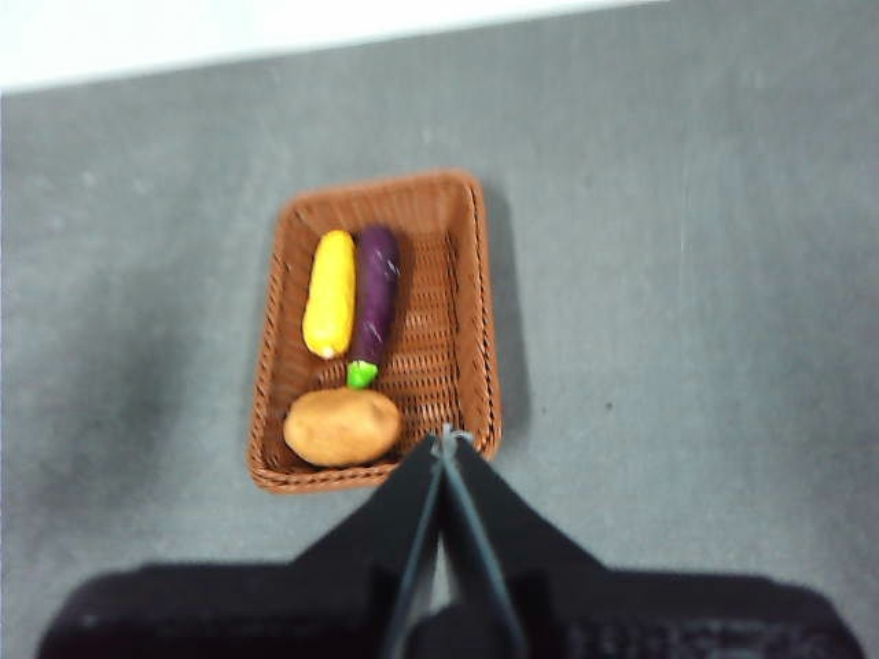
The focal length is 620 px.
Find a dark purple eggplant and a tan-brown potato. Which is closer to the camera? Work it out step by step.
Dark purple eggplant: pixel (374, 295), depth ≈ 53.8 cm
Tan-brown potato: pixel (342, 426), depth ≈ 46.2 cm
Depths: 46.2 < 53.8
Closer: tan-brown potato
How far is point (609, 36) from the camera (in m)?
0.73
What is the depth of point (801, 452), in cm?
47.1
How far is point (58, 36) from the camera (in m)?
0.80
